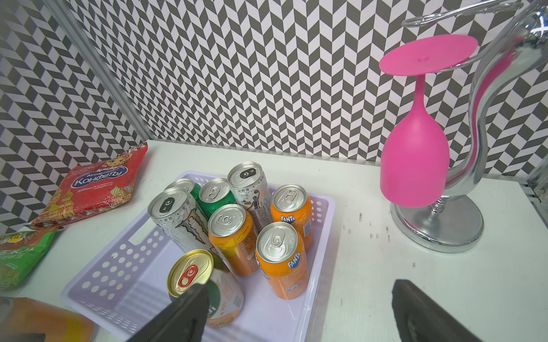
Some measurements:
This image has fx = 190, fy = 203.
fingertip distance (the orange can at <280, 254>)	14.3 centimetres.
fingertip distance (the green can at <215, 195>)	24.8 centimetres.
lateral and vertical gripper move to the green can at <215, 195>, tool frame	Left 12.1 centimetres, then down 7.4 centimetres.
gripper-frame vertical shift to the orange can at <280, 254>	Down 9.3 centimetres.
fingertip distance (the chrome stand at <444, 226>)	36.2 centimetres.
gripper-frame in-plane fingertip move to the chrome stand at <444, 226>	Right 26.8 centimetres, then down 13.0 centimetres.
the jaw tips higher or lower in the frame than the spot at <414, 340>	Higher.
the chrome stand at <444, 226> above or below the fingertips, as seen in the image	Above.
